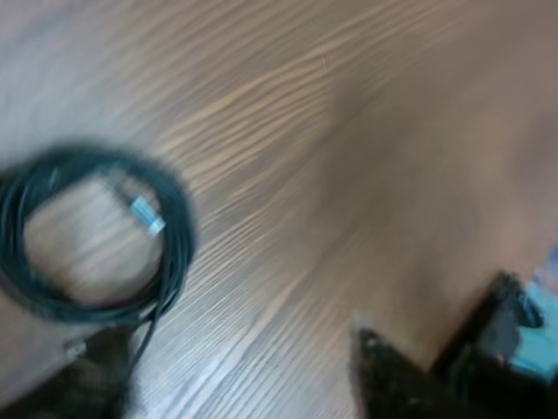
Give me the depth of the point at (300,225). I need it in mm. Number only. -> 345
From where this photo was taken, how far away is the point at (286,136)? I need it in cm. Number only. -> 33.6
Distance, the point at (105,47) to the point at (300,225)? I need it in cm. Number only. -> 21.0
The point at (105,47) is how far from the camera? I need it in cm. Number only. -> 25.3
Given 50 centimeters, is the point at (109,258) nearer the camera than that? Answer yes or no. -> Yes
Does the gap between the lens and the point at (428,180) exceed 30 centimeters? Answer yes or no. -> Yes
